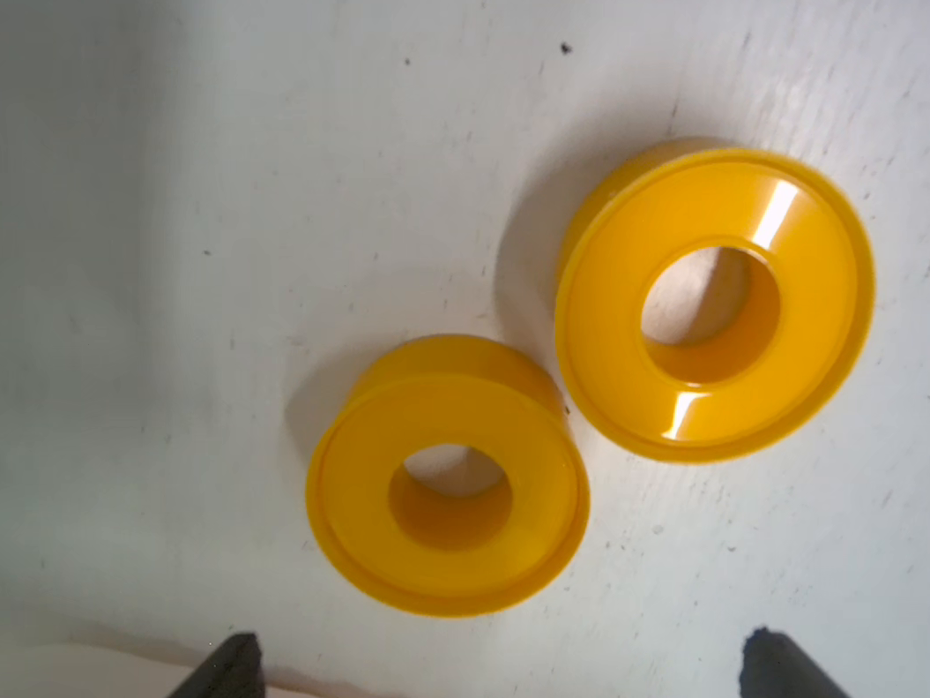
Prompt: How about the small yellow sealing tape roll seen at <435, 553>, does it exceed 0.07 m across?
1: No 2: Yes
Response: 1: No

